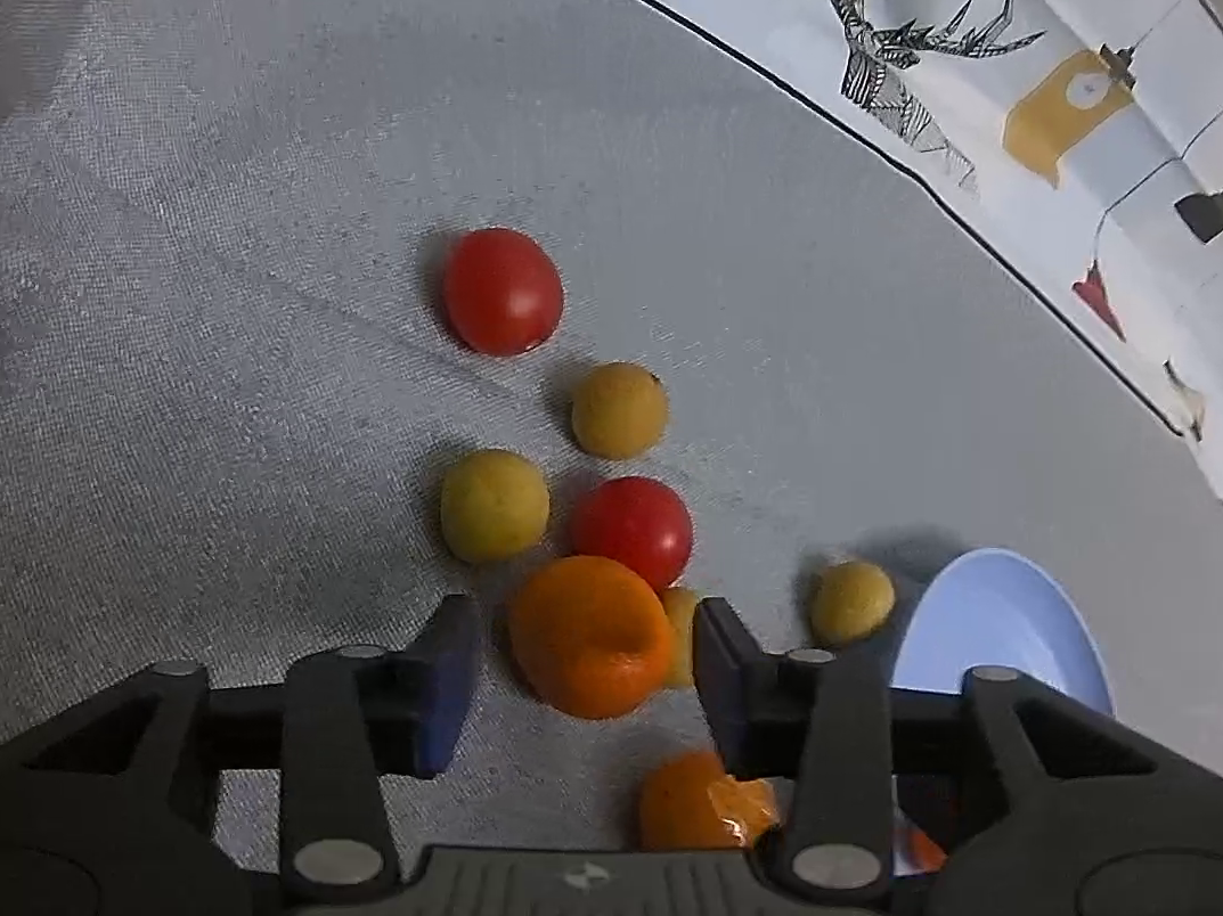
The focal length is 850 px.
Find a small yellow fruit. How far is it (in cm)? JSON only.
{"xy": [491, 500], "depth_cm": 19.2}
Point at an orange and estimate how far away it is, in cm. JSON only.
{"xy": [587, 628], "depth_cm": 17.8}
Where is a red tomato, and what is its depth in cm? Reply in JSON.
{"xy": [504, 294], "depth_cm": 21.3}
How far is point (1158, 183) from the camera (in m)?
0.52
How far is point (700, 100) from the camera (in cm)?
33.0
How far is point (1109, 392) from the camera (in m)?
0.48
